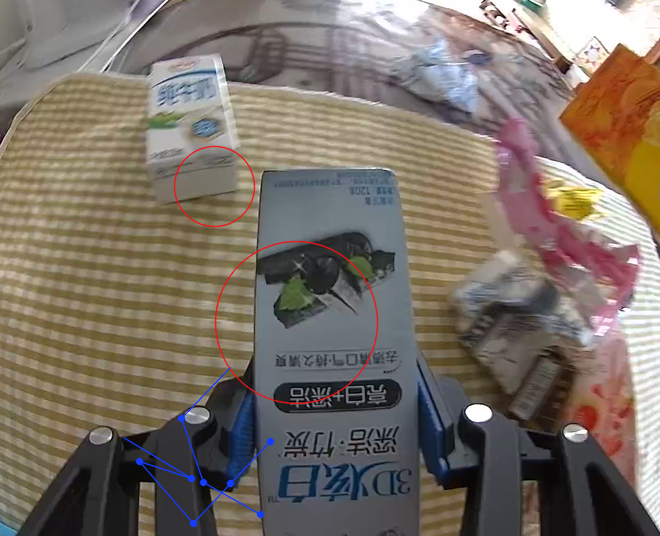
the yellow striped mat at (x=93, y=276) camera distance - 0.165 meters.
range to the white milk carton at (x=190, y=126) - 0.174 meters.
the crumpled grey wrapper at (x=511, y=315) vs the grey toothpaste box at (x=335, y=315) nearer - The grey toothpaste box.
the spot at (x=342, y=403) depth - 0.089 meters.
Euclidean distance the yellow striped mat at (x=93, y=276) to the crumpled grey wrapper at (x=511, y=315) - 0.245 meters.
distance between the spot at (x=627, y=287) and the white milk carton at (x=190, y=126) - 0.293 meters.
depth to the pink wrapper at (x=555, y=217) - 0.180 meters.
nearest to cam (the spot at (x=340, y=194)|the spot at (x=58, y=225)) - The spot at (x=340, y=194).
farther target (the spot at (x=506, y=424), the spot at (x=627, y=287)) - The spot at (x=627, y=287).
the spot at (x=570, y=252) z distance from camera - 0.177 meters.
